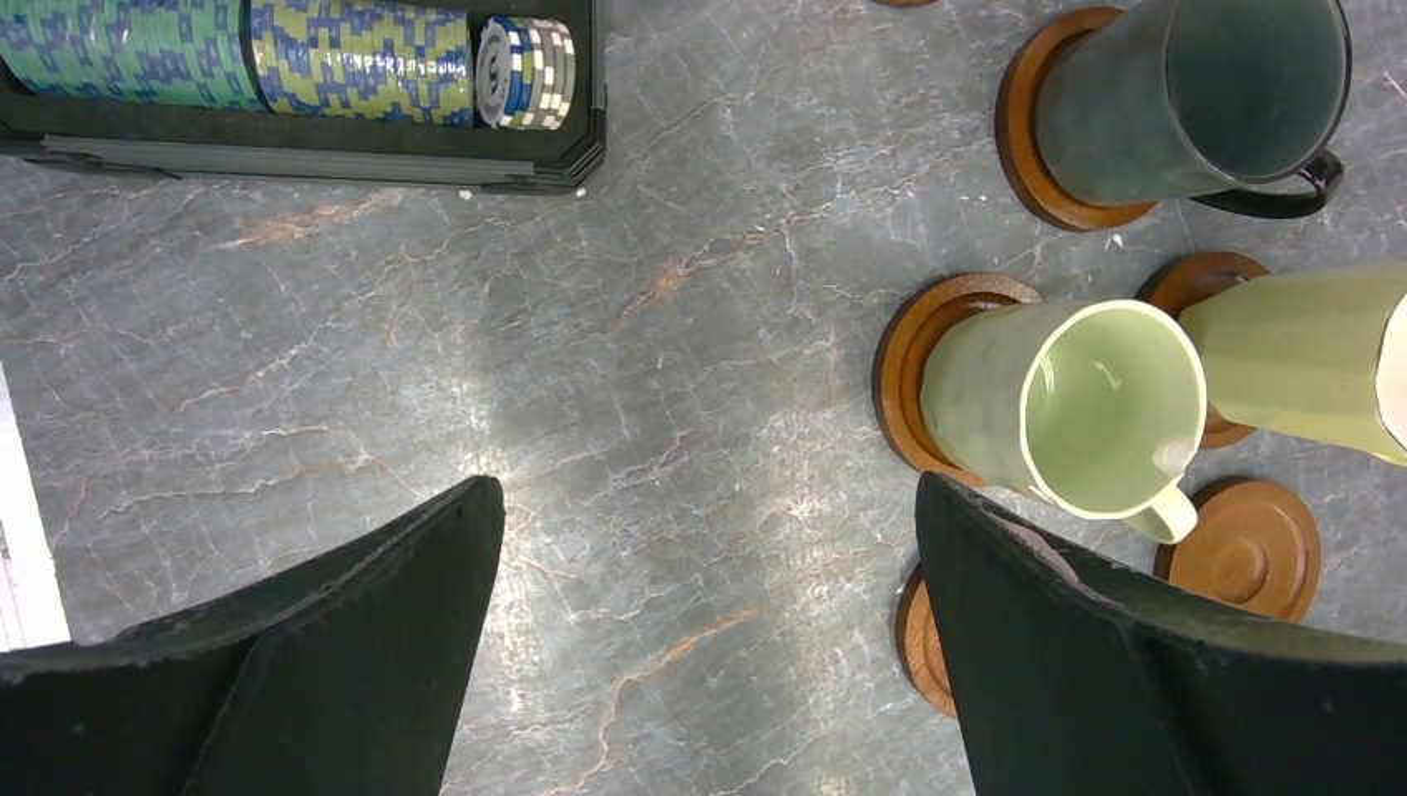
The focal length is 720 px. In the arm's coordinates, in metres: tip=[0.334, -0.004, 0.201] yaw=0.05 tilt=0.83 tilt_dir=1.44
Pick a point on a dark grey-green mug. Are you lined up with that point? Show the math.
Dark grey-green mug: pixel (1213, 98)
Going straight down, the gripper lands at: (628, 412)
Error right in the image ≈ 0.277 m
Error up in the image ≈ 0.148 m
Image right, in the arm's axes = (cos(yaw), sin(yaw)) = (cos(0.05), sin(0.05)) = (0.999, 0.050)
Image up, in the arm's axes = (-sin(yaw), cos(yaw)) = (-0.050, 0.999)
Move = error right · image right + error up · image up = 0.277 · (0.999, 0.050) + 0.148 · (-0.050, 0.999) = (0.269, 0.162) m
Goal = tip + move = (0.334, -0.004) + (0.269, 0.162) = (0.603, 0.158) m
Distance to move = √(0.269² + 0.162²) = 0.314 m
Lined up (within 0.02 m)? 0.314 ≥ 0.02, so no
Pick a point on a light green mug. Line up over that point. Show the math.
Light green mug: pixel (1062, 398)
Going straight down, the gripper lands at: (628, 412)
Error right in the image ≈ 0.212 m
Error up in the image ≈ 0.004 m
Image right, in the arm's axes = (cos(yaw), sin(yaw)) = (cos(0.05), sin(0.05)) = (0.999, 0.050)
Image up, in the arm's axes = (-sin(yaw), cos(yaw)) = (-0.050, 0.999)
Move = error right · image right + error up · image up = 0.212 · (0.999, 0.050) + 0.004 · (-0.050, 0.999) = (0.212, 0.015) m
Goal = tip + move = (0.334, -0.004) + (0.212, 0.015) = (0.546, 0.011) m
Distance to move = √(0.212² + 0.015²) = 0.213 m
Lined up before the move (within 0.02 m)? 0.213 ≥ 0.02, so no
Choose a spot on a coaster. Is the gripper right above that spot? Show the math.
Coaster: pixel (1052, 206)
Going straight down, the gripper lands at: (628, 412)
Error right in the image ≈ 0.215 m
Error up in the image ≈ 0.101 m
Image right, in the arm's axes = (cos(yaw), sin(yaw)) = (cos(0.05), sin(0.05)) = (0.999, 0.050)
Image up, in the arm's axes = (-sin(yaw), cos(yaw)) = (-0.050, 0.999)
Move = error right · image right + error up · image up = 0.215 · (0.999, 0.050) + 0.101 · (-0.050, 0.999) = (0.210, 0.112) m
Goal = tip + move = (0.334, -0.004) + (0.210, 0.112) = (0.544, 0.108) m
Distance to move = √(0.210² + 0.112²) = 0.238 m
Lined up (within 0.02 m)? 0.238 ≥ 0.02, so no
